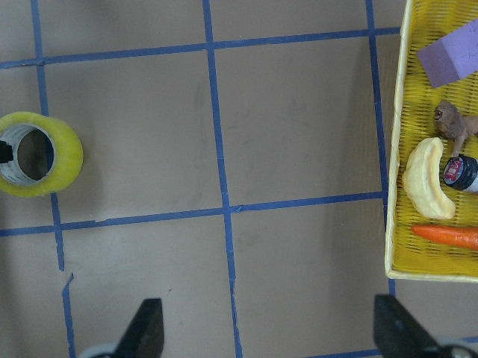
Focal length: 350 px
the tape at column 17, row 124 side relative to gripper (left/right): left
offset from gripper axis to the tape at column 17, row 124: left 30.1cm / up 9.9cm
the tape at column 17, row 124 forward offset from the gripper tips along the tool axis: 29.3cm
